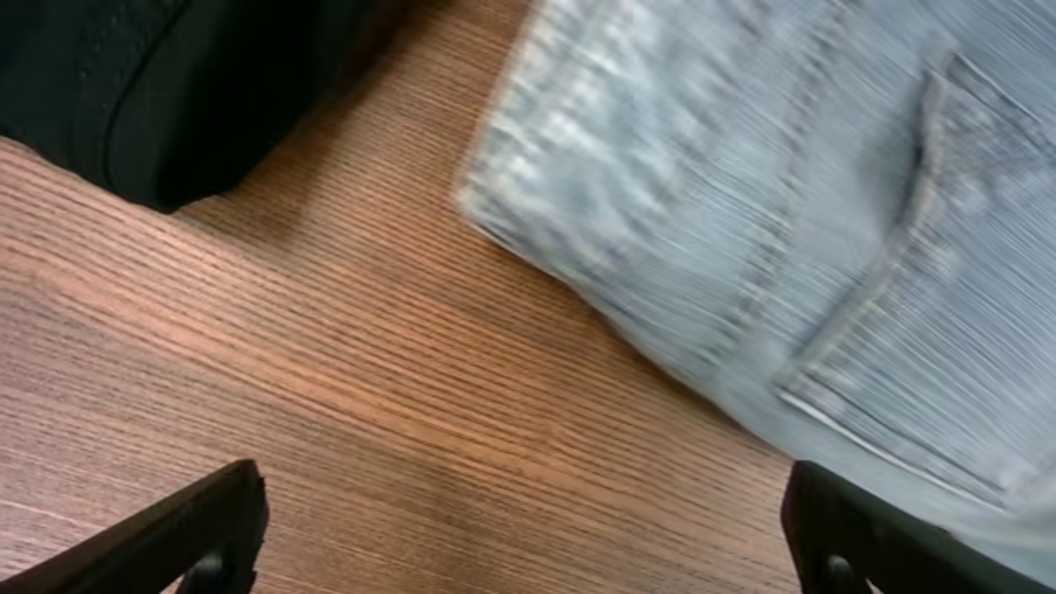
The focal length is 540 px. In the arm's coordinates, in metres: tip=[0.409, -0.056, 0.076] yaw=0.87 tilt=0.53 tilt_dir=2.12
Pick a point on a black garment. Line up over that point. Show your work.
Black garment: pixel (159, 89)
Going straight down, the gripper lands at: (479, 408)
Offset right in the image ≈ -0.077 m
Offset up in the image ≈ 0.080 m
Image right, in the arm's axes = (cos(yaw), sin(yaw)) = (cos(0.87), sin(0.87)) = (0.645, 0.764)
Image up, in the arm's axes = (-sin(yaw), cos(yaw)) = (-0.764, 0.645)
Move = offset right * image right + offset up * image up = -0.077 * (0.645, 0.764) + 0.080 * (-0.764, 0.645) = (-0.111, -0.007) m
New position = tip + move = (0.409, -0.056) + (-0.111, -0.007) = (0.298, -0.063) m
Length of the move = sqrt((-0.111)^2 + (-0.007)^2) = 0.111 m
Lined up before the move (within 0.02 m)? 0.111 >= 0.02, so no
